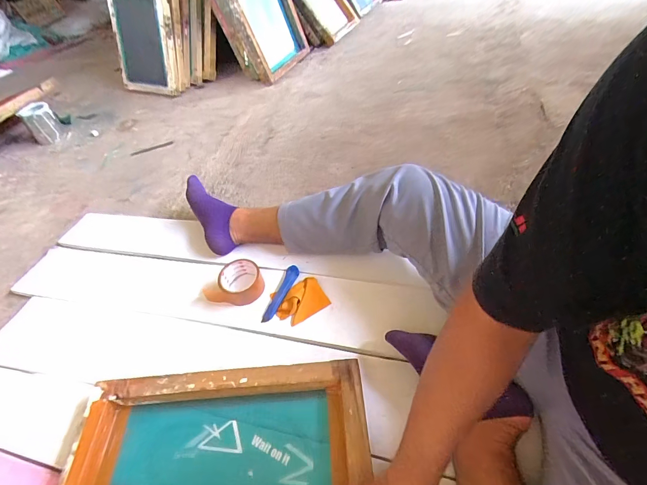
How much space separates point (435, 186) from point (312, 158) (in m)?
0.577

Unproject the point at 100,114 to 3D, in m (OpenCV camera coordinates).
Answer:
(-0.855, -0.488, 1.296)

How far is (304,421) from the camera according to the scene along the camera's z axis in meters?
0.563

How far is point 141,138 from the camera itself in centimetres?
133.6

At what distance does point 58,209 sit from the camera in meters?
0.988

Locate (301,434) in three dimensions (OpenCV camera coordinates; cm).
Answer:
(-3.6, 31.2, 55.2)

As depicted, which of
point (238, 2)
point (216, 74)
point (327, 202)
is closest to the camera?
point (327, 202)

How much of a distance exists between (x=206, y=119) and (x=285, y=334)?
913mm

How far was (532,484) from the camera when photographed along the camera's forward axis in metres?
0.417

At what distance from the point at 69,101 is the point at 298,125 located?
0.976 meters

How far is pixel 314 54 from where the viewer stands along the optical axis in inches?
59.57

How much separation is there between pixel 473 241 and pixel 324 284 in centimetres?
30.6

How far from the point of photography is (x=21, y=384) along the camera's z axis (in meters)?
0.645

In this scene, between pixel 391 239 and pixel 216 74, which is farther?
pixel 216 74

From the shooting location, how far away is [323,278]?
2.399ft

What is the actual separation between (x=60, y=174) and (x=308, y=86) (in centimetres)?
97.1

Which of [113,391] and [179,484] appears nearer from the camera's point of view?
[179,484]

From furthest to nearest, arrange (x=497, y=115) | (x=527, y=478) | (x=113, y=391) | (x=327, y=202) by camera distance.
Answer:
(x=497, y=115) → (x=327, y=202) → (x=113, y=391) → (x=527, y=478)

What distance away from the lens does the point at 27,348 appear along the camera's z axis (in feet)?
2.267

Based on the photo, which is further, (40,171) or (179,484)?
(40,171)

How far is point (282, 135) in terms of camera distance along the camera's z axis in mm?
1182

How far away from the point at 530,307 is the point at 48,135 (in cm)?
152.7

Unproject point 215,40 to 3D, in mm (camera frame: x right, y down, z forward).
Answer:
(-448, -834, 1401)
